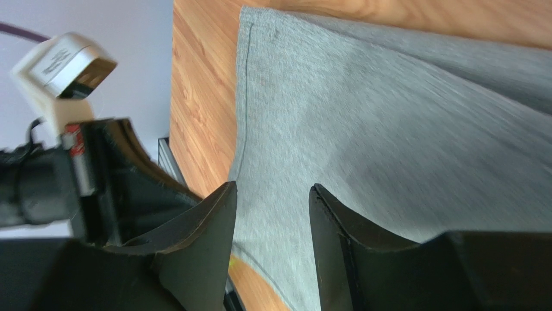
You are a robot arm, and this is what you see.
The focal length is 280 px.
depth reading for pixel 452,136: 12 cm
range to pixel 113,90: 49 cm
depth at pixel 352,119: 16 cm
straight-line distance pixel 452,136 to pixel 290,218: 15 cm
